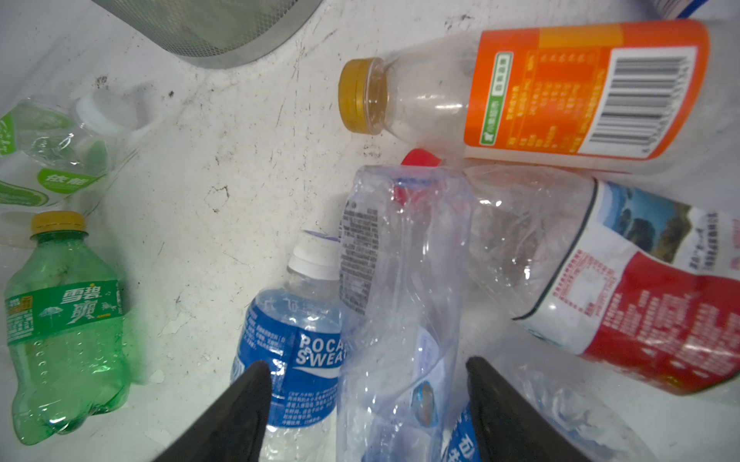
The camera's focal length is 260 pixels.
Input: Suppose the gripper grabbed at its current spot and missed the green soda bottle at pixel (63, 297); from the camera's view, was the miss to the right or left of the green soda bottle at pixel (63, 297)?
Output: Right.
Input: To touch the green soda bottle at pixel (63, 297), would the camera have to travel farther than the blue-capped bottle at pixel (291, 328) is from it?
Output: Yes.
Input: Which way would you flick the blue-capped bottle at pixel (291, 328), right or left from the camera's view, to widen its gap to the green soda bottle at pixel (63, 297)?
Output: Right.
